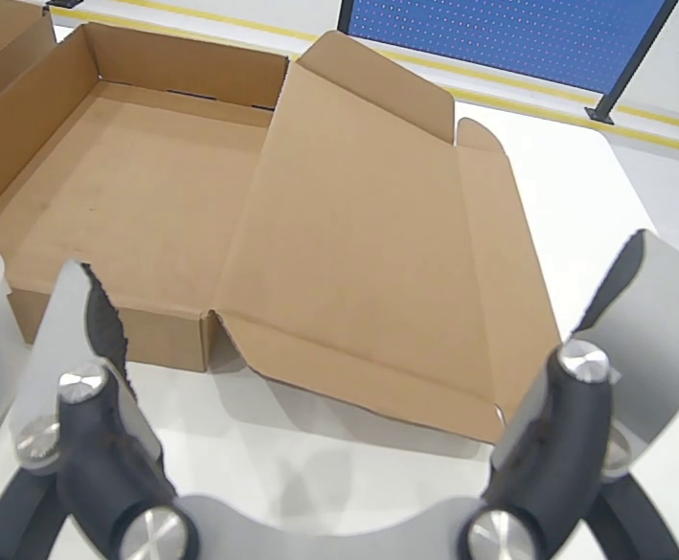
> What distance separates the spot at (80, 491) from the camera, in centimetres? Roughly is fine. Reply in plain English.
Close to 7 centimetres.
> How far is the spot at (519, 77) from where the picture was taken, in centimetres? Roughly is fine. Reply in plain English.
Close to 238 centimetres.
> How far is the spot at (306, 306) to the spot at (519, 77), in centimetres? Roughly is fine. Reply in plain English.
Just about 257 centimetres.
